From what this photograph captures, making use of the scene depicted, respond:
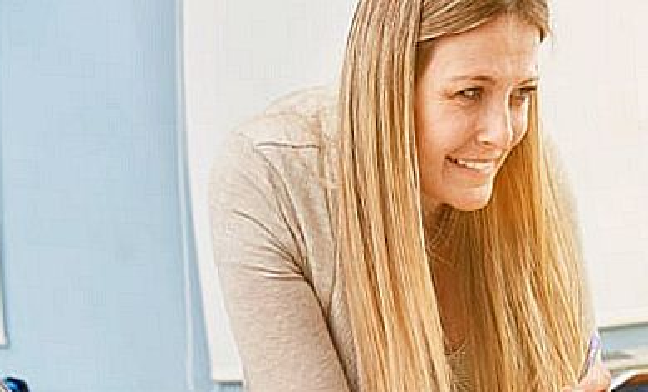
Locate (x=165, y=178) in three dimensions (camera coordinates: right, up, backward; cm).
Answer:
(-14, 2, -157)

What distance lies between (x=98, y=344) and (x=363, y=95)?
34cm

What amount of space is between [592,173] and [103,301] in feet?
1.53

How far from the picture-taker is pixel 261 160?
1562 mm

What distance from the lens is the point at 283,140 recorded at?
1.56 meters

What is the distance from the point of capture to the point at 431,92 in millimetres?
1523

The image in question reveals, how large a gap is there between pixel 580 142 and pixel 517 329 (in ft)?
0.60

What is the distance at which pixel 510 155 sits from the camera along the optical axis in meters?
1.52

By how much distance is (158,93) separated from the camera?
1567 mm

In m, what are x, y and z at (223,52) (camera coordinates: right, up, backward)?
(-0.09, 0.13, -1.56)

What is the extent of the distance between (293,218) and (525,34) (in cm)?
27

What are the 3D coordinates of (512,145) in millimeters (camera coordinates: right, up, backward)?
(170, 46, -1518)

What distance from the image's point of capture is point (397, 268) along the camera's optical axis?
5.06 feet

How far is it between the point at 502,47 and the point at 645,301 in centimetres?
26

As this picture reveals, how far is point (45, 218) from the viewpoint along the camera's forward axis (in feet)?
5.20

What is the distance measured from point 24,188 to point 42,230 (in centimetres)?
4

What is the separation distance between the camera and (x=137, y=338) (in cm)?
157

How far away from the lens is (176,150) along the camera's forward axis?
1570mm
